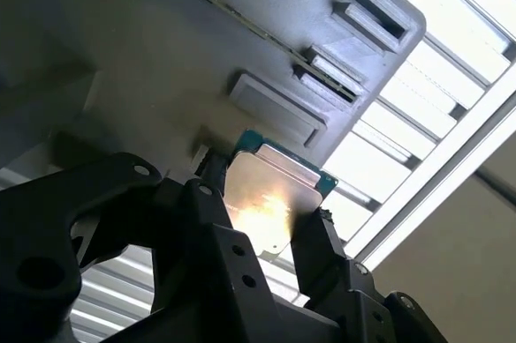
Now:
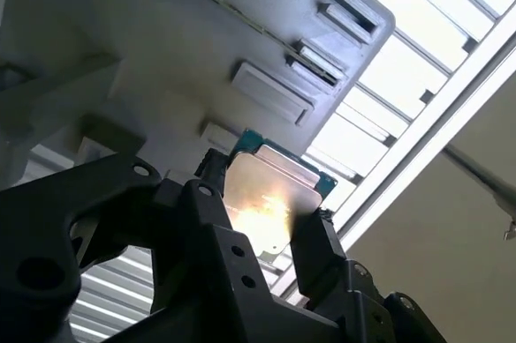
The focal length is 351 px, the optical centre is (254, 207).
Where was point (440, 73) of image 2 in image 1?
[476, 85]
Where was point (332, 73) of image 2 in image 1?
[350, 87]
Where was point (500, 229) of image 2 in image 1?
[510, 236]
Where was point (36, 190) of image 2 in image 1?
on the gripper
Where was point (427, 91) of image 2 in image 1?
[458, 105]
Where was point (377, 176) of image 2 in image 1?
[398, 201]
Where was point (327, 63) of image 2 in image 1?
[343, 74]
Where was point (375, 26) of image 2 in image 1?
[404, 31]
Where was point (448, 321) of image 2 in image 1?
[455, 329]
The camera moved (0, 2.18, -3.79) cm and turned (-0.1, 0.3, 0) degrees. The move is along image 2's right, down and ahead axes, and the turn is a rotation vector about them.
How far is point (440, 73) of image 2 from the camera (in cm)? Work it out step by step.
In image 1: (476, 85)
Lens distortion: small
Without the rotation = (476, 85) rotated by (0.1, -0.3, 0) degrees = (474, 85)
Shift in x = 474 - 440 = 34 px
Pixels from centre = 474 - 254 = 220 px
Depth = (focal length · move right - pixels from centre · move ahead) / shift = (351 · 0 - 220 · (-3.79)) / 34 = (0 - (-833.8)) / 34 = 833.8 / 34 = 24.5 cm
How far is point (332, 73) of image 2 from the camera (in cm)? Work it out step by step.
In image 1: (350, 87)
Lens distortion: small
Without the rotation = (350, 87) rotated by (0.1, -0.3, 0) degrees = (348, 86)
Shift in x = 348 - 332 = 16 px
Pixels from centre = 348 - 254 = 94 px
Depth = (focal length · move right - pixels from centre · move ahead) / shift = (351 · 0 - 94 · (-3.79)) / 16 = (0 - (-356.26)) / 16 = 356.26 / 16 = 22.3 cm
